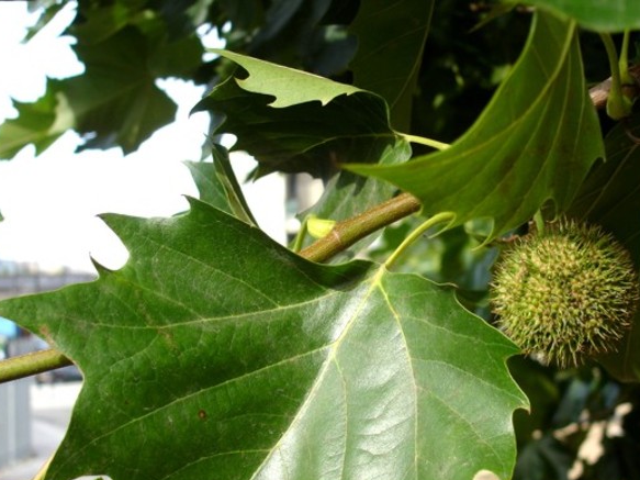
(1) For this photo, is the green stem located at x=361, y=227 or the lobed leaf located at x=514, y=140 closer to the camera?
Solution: lobed leaf
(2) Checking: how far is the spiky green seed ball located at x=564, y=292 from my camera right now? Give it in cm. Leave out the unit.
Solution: 28.4
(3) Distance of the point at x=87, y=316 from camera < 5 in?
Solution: nope
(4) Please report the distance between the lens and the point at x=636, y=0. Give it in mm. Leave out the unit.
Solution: 189
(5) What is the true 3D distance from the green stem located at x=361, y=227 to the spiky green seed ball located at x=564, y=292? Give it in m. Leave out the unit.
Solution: 0.049
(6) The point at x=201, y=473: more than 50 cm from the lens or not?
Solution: nope
